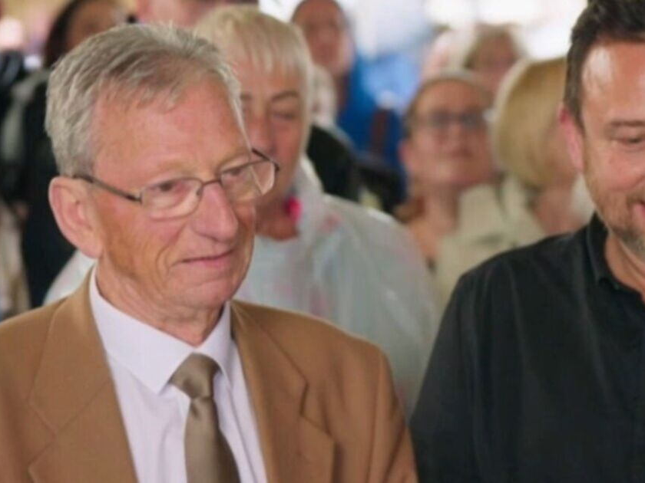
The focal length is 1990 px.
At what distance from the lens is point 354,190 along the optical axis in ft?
20.5

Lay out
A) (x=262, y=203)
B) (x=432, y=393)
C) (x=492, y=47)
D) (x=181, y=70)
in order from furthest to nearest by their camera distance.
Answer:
(x=492, y=47), (x=262, y=203), (x=432, y=393), (x=181, y=70)

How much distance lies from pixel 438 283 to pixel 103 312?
9.21ft

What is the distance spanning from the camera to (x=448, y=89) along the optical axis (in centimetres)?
656

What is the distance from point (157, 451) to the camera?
3.21 m

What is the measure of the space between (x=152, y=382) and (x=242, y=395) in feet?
0.57

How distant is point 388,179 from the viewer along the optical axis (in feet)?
23.7

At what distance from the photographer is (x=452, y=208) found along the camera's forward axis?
20.8ft

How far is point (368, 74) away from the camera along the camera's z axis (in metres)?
8.98

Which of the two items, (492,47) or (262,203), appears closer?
(262,203)

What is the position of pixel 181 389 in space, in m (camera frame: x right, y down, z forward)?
(-0.23, 0.24, 3.23)

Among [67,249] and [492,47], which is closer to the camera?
[67,249]

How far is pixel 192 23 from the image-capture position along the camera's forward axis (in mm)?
5538

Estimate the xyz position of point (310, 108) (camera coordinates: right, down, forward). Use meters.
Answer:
(-0.03, -0.33, 4.90)

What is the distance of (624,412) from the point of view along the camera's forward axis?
3566 millimetres

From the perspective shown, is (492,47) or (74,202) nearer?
(74,202)

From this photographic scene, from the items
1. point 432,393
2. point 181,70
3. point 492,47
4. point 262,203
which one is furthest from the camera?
point 492,47

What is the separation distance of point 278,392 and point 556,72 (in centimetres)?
295

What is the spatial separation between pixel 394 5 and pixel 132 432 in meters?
6.67

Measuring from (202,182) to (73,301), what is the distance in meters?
0.36

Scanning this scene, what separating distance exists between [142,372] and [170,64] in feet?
1.66

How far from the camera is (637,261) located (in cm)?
368

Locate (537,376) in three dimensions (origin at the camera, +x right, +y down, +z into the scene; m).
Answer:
(0.40, 0.25, 3.65)
